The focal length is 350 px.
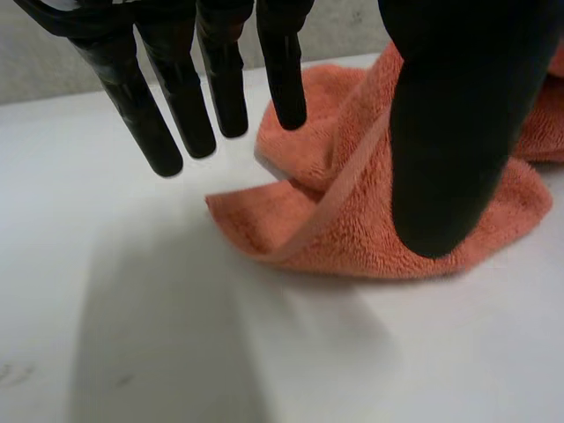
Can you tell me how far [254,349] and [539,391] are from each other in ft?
0.427

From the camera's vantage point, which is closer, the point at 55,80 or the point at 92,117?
the point at 92,117

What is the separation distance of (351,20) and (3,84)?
0.623 m

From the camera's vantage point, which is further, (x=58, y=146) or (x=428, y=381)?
(x=58, y=146)

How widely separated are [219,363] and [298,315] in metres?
0.045

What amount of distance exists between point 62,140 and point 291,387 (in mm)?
349

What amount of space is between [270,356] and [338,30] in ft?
2.276

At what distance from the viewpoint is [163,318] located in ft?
0.588

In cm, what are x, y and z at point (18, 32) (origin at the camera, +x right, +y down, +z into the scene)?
(-39.8, -27.5, 51.7)

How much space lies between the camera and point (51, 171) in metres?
0.292

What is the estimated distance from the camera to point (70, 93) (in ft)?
1.897

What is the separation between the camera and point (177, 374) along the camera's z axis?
6.23 inches

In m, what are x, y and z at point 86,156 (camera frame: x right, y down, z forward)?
(-0.181, -0.054, 0.316)

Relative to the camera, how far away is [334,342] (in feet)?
0.557

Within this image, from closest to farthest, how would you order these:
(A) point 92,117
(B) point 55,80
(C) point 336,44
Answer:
1. (A) point 92,117
2. (B) point 55,80
3. (C) point 336,44

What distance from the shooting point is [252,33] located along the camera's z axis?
634mm

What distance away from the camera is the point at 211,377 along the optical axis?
0.157m

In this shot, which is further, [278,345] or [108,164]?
[108,164]

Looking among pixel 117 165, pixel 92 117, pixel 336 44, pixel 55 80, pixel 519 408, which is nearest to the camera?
pixel 519 408

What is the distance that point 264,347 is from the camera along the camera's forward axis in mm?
168

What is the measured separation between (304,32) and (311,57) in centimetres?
5.0

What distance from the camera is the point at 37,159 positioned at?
319 mm

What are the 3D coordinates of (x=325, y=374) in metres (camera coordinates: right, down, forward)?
(0.020, 0.074, 0.158)
